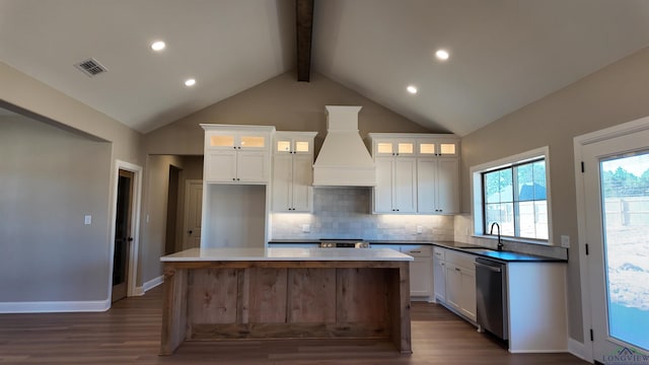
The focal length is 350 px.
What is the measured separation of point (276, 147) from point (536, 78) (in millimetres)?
3618

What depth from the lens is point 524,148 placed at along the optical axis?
408 centimetres

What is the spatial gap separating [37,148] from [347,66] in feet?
14.9

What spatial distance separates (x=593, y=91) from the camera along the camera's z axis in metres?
3.13

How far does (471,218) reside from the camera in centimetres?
539

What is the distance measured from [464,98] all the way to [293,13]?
246 centimetres

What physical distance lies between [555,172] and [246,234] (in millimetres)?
4456

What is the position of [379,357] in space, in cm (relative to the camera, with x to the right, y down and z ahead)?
(51, 162, 329)

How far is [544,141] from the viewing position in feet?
12.4

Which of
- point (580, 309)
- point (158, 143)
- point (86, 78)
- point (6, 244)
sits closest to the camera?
point (580, 309)

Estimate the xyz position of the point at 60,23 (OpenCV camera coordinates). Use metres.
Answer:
(-2.33, -1.40, 3.13)

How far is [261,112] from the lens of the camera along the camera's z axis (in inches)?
239

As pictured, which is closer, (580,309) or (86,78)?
(580,309)

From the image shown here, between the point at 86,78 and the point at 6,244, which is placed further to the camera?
the point at 6,244

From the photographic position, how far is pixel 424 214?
580cm

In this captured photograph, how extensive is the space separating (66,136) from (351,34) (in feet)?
13.6

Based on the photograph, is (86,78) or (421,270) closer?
(86,78)

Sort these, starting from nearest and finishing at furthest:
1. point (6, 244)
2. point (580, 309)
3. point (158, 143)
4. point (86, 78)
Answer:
point (580, 309) < point (86, 78) < point (6, 244) < point (158, 143)

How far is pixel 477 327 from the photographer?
4.12 metres

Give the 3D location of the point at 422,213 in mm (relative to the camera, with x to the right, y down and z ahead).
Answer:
(1580, 499, 5719)

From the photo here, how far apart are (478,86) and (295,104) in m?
2.98

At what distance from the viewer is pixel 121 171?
5375mm

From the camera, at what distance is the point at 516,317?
137 inches
